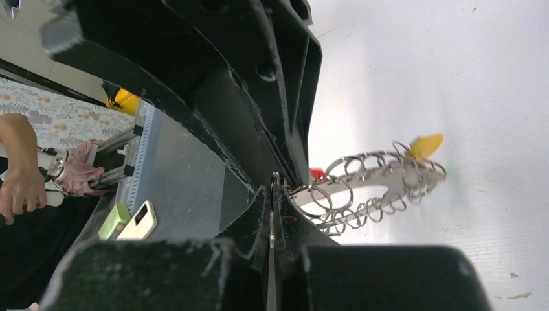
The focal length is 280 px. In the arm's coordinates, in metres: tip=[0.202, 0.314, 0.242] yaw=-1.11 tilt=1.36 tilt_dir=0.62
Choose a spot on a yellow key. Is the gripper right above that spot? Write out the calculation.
Yellow key: at (426, 144)
Going straight down, the gripper lands at: (395, 239)
Offset right in the picture ≈ 0.054 m
Offset up in the picture ≈ 0.104 m
Picture right, in the arm's axes = (cos(yaw), sin(yaw)) = (cos(-1.11), sin(-1.11)) = (0.445, -0.896)
Picture up, in the arm's axes = (-sin(yaw), cos(yaw)) = (0.896, 0.445)
Move = offset right × picture right + offset up × picture up = 0.054 × (0.445, -0.896) + 0.104 × (0.896, 0.445) = (0.117, -0.002) m
Goal = tip + move = (0.202, 0.314) + (0.117, -0.002) = (0.319, 0.312) m
Distance to move = √(0.117² + (-0.002)²) = 0.117 m
Lined up (within 0.02 m)? 0.117 ≥ 0.02, so no
